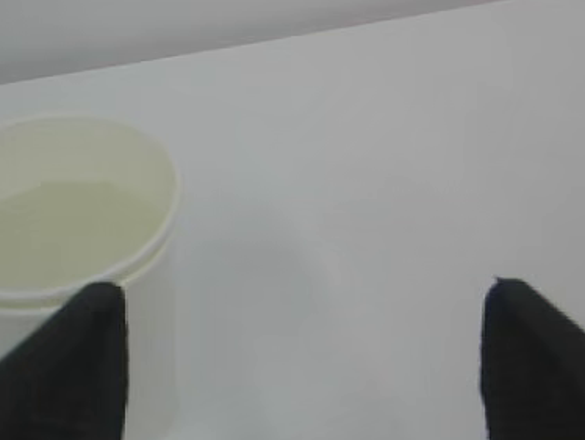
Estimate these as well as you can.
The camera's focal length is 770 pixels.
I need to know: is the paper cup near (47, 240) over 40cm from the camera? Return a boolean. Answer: false
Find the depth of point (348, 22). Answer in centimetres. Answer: 47.6cm
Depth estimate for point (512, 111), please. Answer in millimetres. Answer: 379mm
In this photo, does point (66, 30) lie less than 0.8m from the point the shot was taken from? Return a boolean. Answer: true
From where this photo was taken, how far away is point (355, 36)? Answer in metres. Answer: 0.443m
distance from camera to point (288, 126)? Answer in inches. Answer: 14.6in
